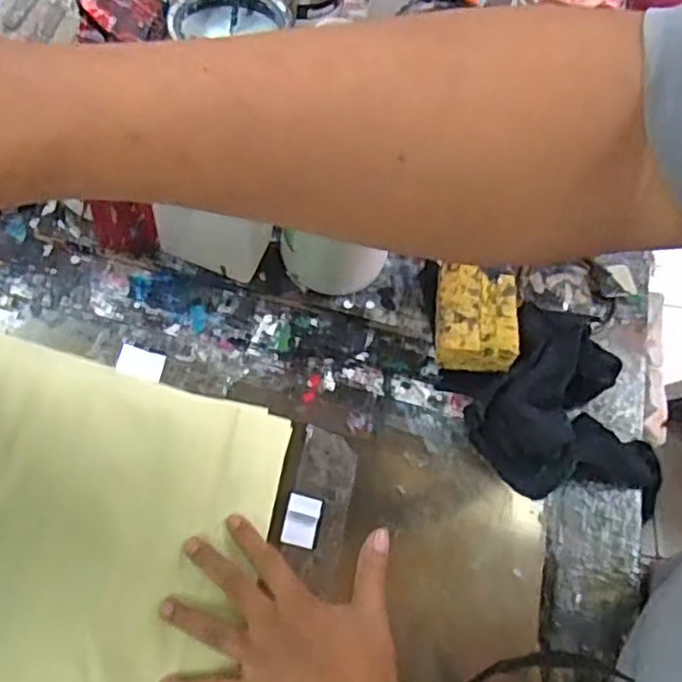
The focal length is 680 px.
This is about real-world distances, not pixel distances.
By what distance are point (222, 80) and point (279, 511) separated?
433 mm

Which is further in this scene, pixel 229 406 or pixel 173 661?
pixel 229 406

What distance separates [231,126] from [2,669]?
17.85 inches

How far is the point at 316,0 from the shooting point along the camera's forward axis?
69.9 cm

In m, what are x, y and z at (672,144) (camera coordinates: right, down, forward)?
(0.111, -0.066, 0.234)

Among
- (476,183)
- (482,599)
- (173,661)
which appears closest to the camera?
(476,183)

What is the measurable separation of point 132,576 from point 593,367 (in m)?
0.44

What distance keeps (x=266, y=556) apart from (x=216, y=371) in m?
0.17

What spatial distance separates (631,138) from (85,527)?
0.48 meters

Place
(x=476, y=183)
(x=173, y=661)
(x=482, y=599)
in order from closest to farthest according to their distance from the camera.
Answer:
(x=476, y=183)
(x=173, y=661)
(x=482, y=599)

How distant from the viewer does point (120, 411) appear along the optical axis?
0.57 m

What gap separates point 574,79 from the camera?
8.98 inches

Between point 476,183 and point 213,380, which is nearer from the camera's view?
point 476,183

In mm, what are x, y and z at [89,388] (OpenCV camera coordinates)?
(-218, 41, 576)

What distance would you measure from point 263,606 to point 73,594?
14.5cm

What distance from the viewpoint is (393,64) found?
8.47 inches

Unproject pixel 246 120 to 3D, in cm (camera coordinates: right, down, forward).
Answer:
(-2.9, -6.7, 20.1)

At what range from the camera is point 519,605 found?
572 mm

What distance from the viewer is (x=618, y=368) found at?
65.5 cm

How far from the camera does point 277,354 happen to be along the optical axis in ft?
2.07

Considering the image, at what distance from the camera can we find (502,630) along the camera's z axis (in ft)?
1.85

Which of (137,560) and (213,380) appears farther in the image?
(213,380)

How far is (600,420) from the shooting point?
2.139ft
